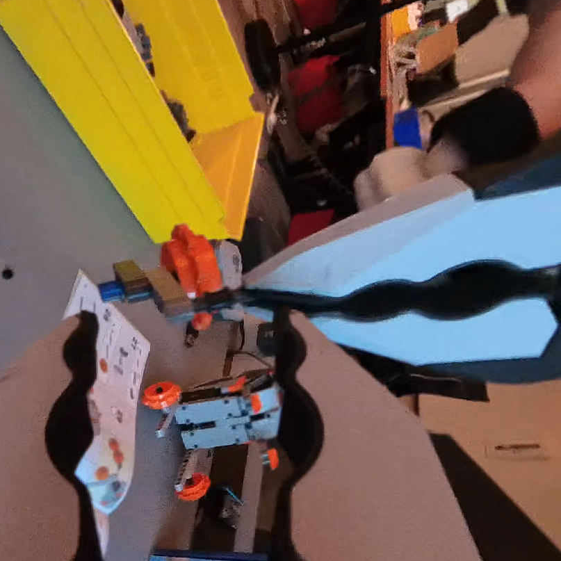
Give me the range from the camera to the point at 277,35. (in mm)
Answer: I'd estimate 3967 millimeters.
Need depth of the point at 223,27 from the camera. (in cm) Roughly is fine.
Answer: The depth is 64 centimeters.
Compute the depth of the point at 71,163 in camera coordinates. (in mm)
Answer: About 503 millimeters from the camera.
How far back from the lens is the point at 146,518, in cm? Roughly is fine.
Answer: That's 51 centimeters.
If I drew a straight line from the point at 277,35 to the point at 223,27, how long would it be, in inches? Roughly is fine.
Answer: The distance is about 140 inches.
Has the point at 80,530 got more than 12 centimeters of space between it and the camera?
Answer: No.
